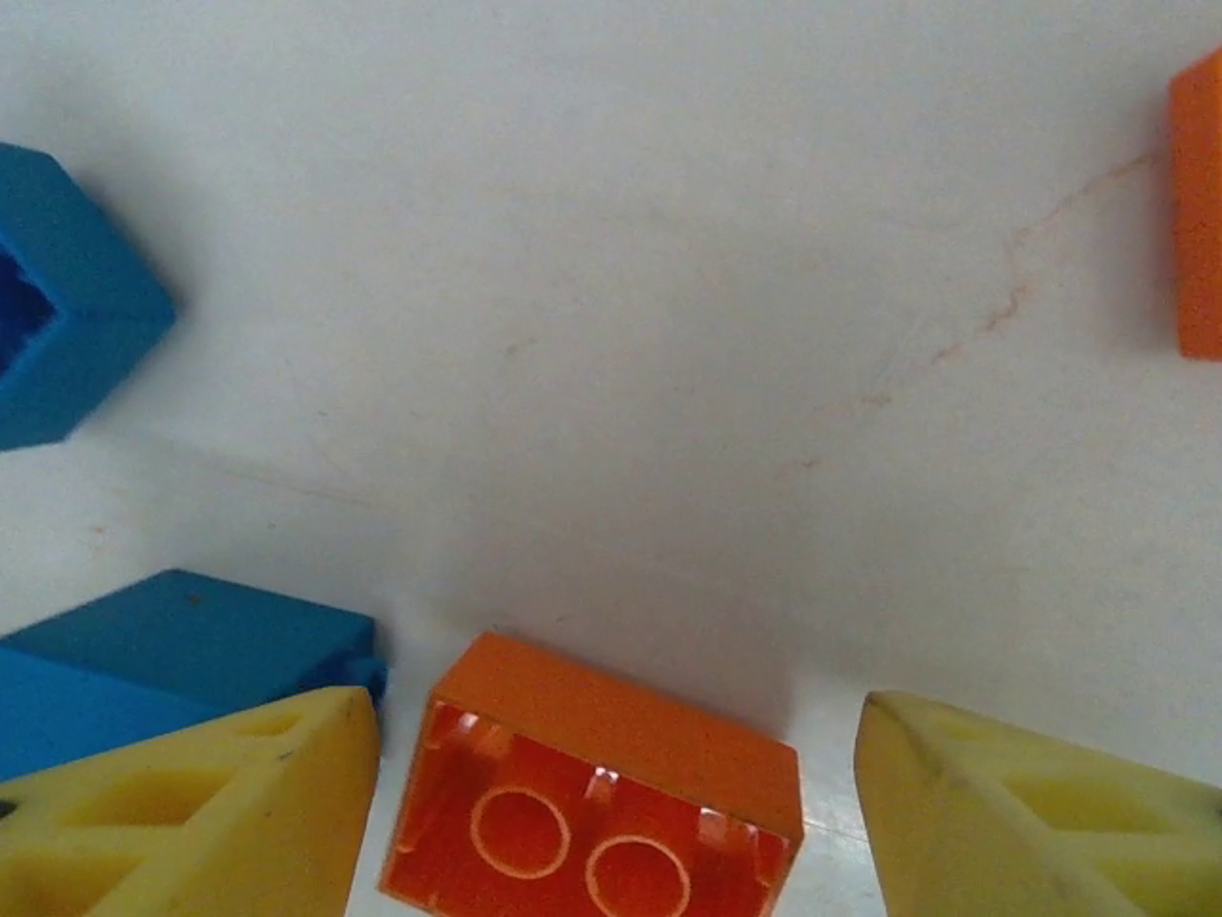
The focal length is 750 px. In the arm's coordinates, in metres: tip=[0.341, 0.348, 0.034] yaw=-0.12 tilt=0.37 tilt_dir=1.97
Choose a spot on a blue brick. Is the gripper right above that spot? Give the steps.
Blue brick: at (86, 310)
Spot straight below the gripper: (618, 726)
Gap right in the picture ≈ -0.070 m
Gap up in the picture ≈ 0.051 m
Picture right, in the arm's axes = (cos(yaw), sin(yaw)) = (cos(-0.12), sin(-0.12)) = (0.993, -0.120)
Picture up, in the arm's axes = (-sin(yaw), cos(yaw)) = (0.120, 0.993)
Move = gap right × picture right + gap up × picture up = -0.070 × (0.993, -0.120) + 0.051 × (0.120, 0.993) = (-0.063, 0.059) m
Goal = tip + move = (0.341, 0.348) + (-0.063, 0.059) = (0.278, 0.407) m
Distance to move = √((-0.063)² + 0.059²) = 0.086 m
Lined up (within 0.02 m)? 0.086 ≥ 0.02, so no
